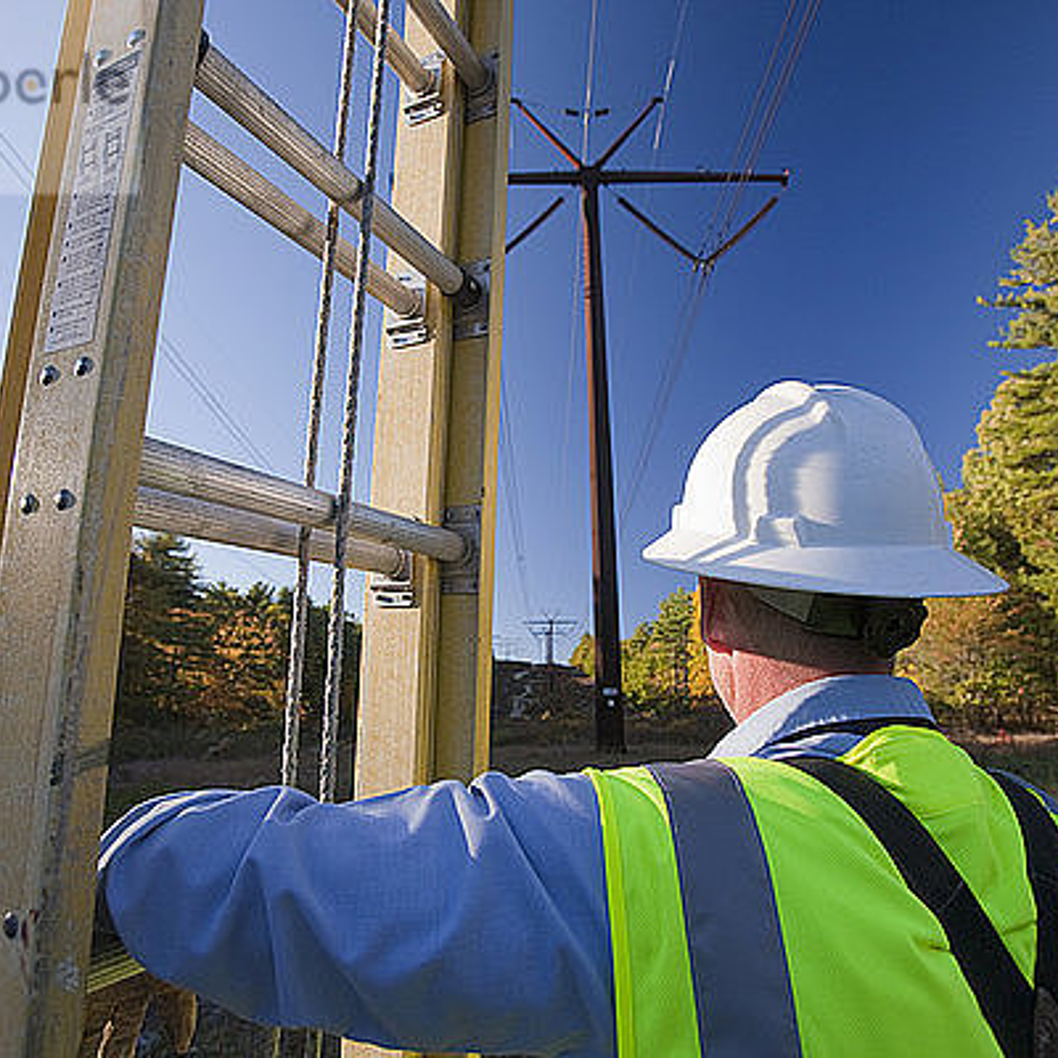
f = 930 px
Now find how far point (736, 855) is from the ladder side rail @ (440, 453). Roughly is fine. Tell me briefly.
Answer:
Somewhere around 58 cm.
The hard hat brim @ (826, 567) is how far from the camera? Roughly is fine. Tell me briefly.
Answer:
The depth is 82 cm.
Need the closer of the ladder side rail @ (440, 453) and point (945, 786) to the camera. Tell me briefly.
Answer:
Point (945, 786) is closer.
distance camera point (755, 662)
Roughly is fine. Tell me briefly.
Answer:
The camera is 82 cm from point (755, 662).
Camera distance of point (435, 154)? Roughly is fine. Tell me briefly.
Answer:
Its depth is about 106 cm.
